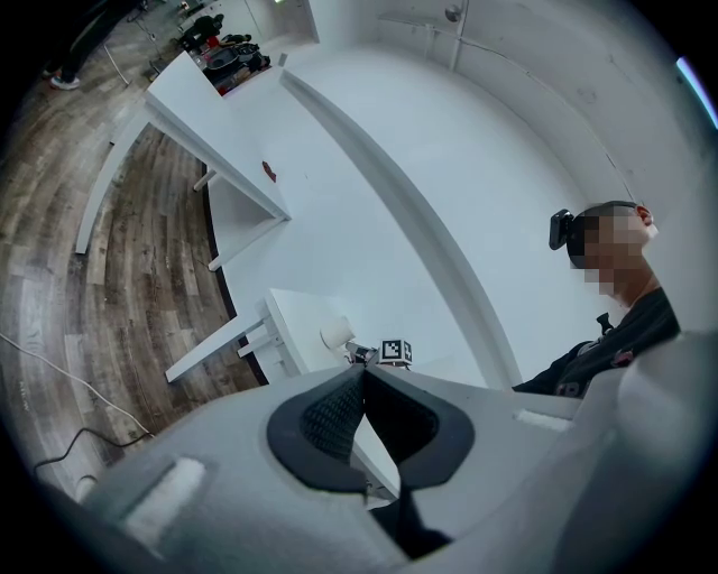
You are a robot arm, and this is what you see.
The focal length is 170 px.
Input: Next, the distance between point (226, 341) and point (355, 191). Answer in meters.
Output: ~1.053 meters.
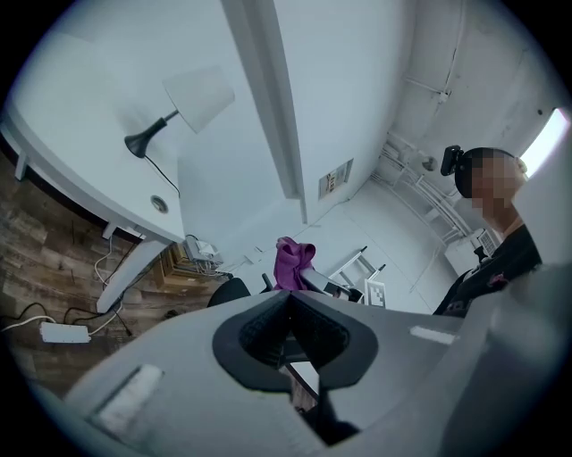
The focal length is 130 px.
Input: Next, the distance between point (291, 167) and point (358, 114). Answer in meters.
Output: ~0.782 meters.
